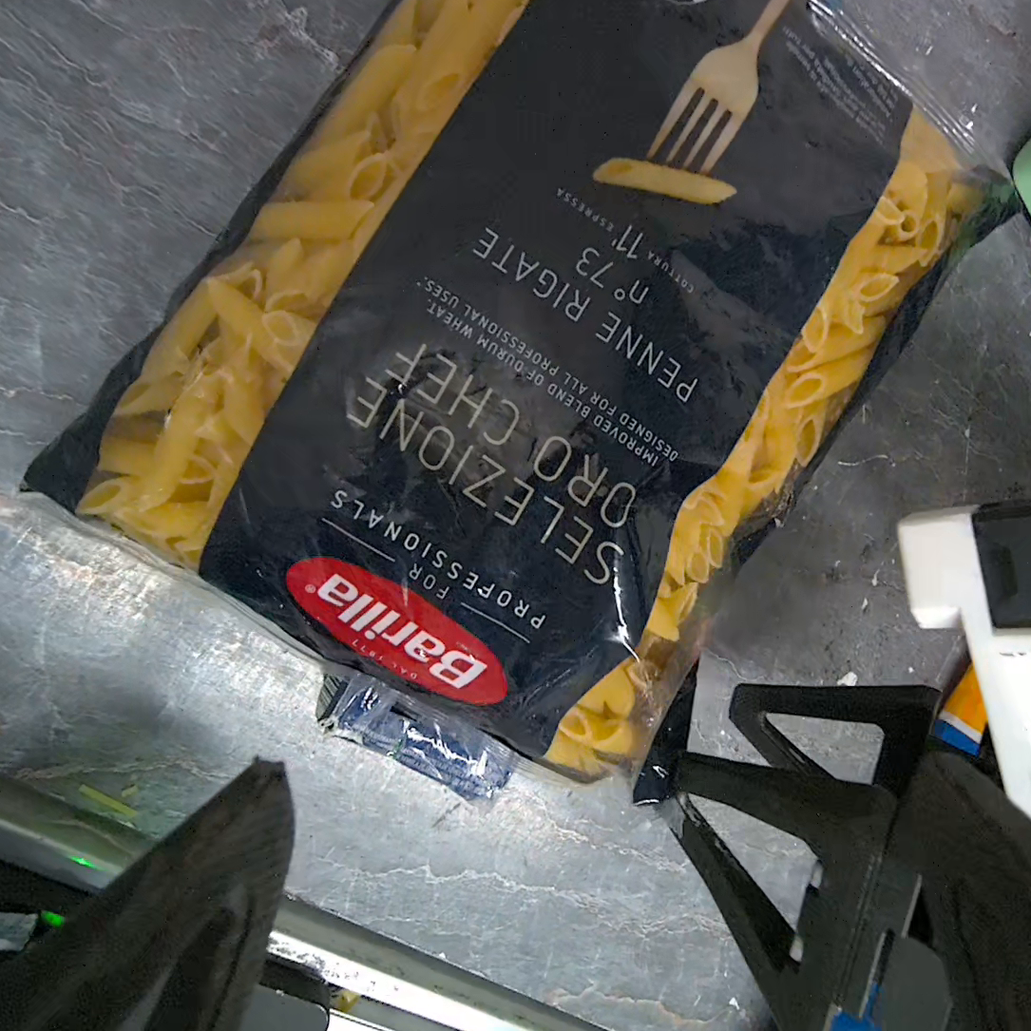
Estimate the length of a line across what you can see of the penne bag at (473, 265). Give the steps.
Real size ≈ 17.3 cm
Edge pixels: (291, 142), (796, 484)
Size in the image = √((796 − 291)² + (484 − 142)²) = 610 px
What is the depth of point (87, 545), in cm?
19.8
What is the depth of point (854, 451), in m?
0.32
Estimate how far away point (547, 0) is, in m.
0.17
